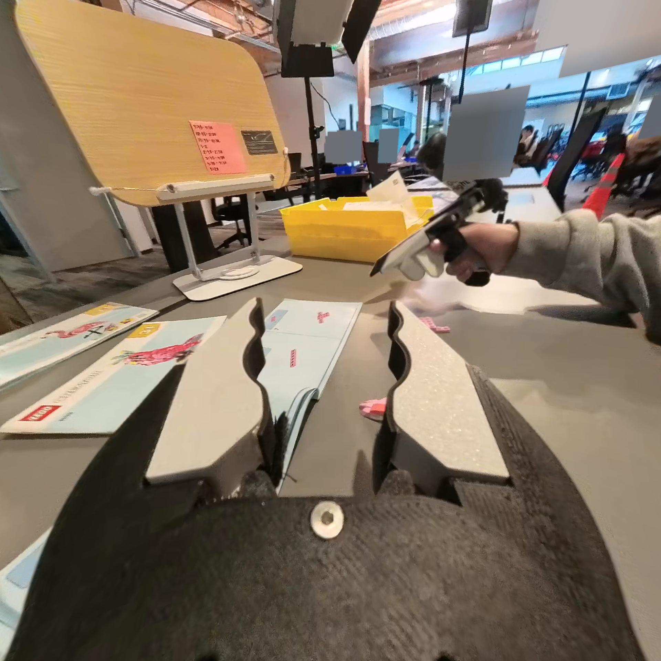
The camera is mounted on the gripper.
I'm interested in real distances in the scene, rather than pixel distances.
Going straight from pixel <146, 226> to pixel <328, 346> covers 467 cm.
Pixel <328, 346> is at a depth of 32 cm.
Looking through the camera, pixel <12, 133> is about 273 cm away.
